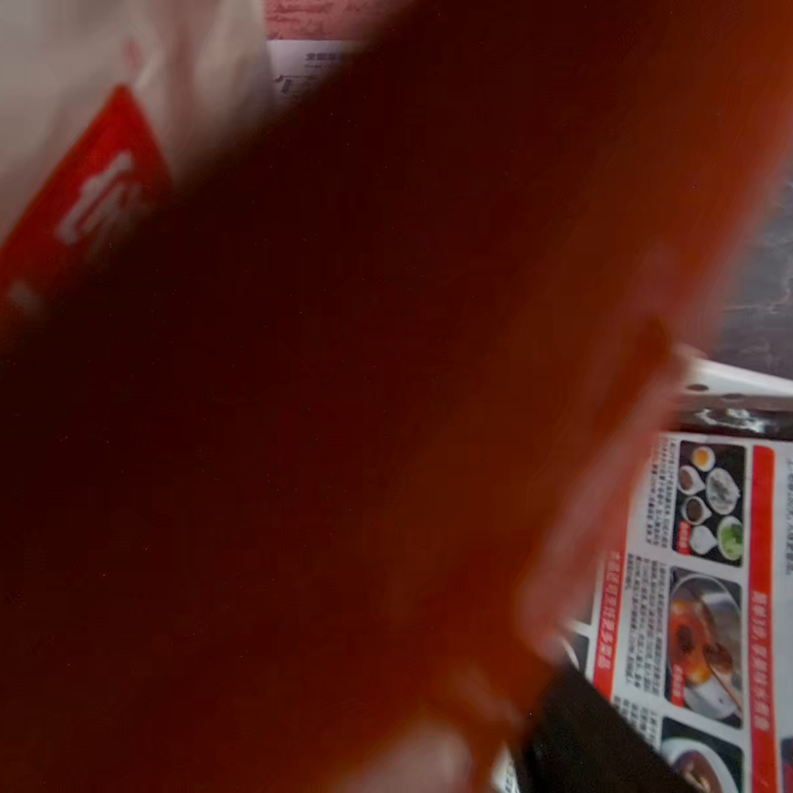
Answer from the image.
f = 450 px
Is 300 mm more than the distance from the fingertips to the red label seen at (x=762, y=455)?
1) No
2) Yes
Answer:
2
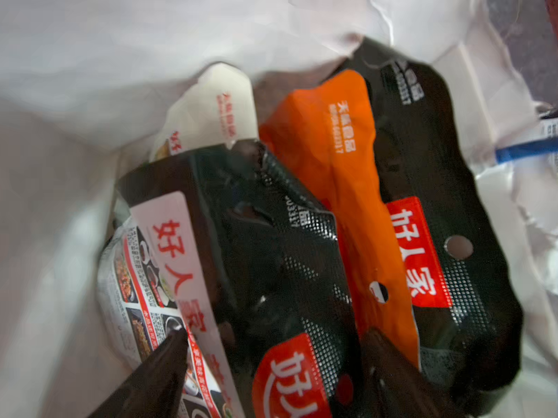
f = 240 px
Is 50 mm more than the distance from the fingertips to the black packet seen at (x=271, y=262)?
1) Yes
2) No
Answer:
1
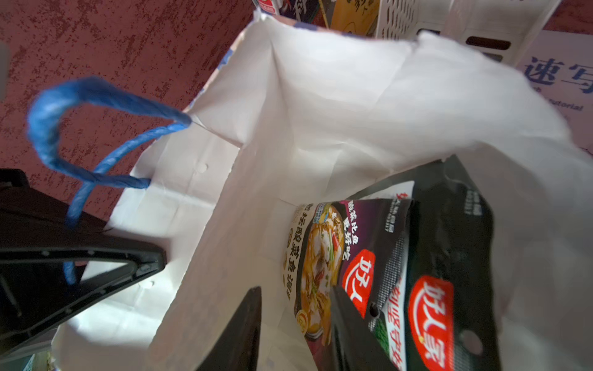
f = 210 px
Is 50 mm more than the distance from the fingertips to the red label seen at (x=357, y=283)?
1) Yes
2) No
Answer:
2
